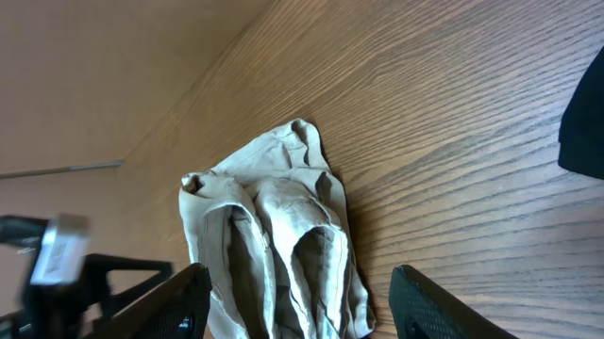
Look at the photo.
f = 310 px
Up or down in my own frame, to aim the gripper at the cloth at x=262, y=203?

Move down.

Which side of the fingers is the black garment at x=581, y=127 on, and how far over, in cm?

Around 16.4 centimeters to the right.

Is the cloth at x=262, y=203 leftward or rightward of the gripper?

That's left.

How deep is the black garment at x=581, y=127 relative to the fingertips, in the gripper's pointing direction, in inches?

Estimated 3.9 inches.

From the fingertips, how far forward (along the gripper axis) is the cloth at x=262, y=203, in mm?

About 182 millimeters.

